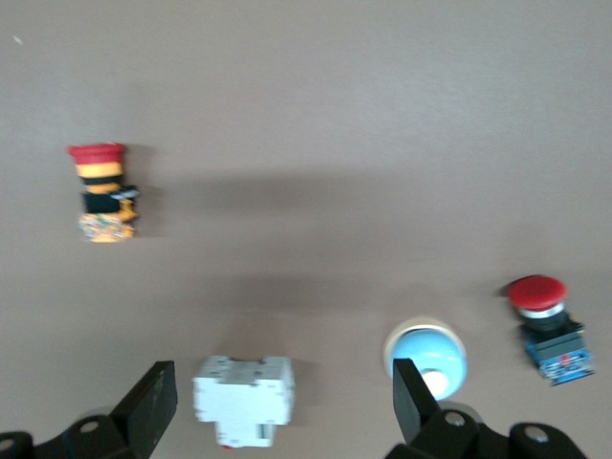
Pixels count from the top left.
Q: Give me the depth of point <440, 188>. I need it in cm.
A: about 28.6 centimetres
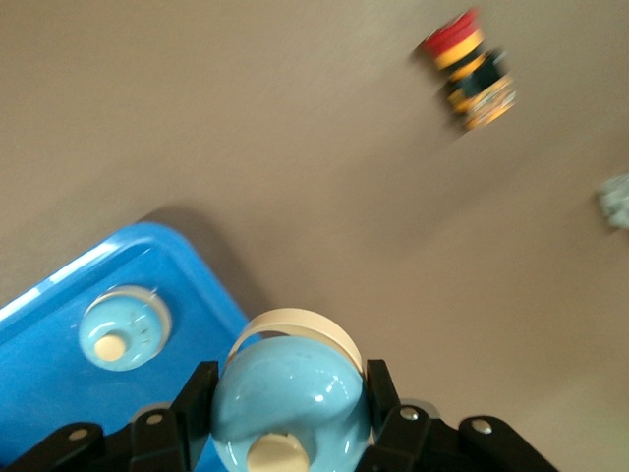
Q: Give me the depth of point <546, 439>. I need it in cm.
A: about 40.0 centimetres
